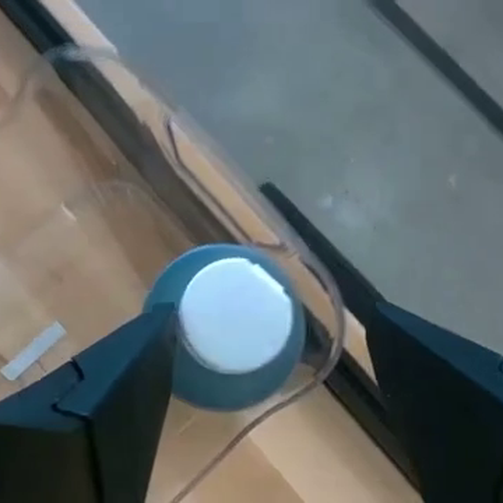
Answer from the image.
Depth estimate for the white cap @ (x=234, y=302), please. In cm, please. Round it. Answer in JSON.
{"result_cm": 11}
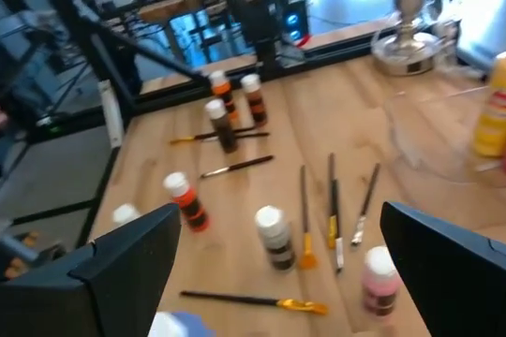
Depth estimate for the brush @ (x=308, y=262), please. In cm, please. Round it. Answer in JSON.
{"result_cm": 37}
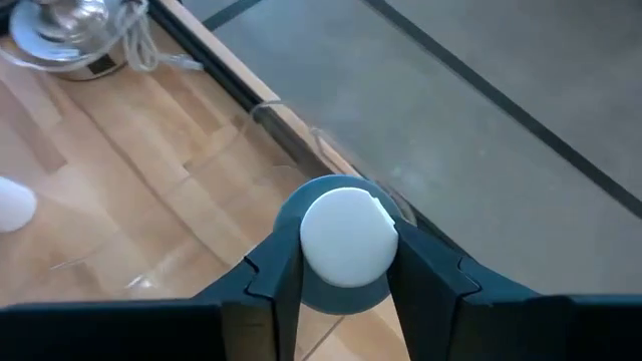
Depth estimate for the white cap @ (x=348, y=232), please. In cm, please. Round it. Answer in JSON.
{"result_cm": 9}
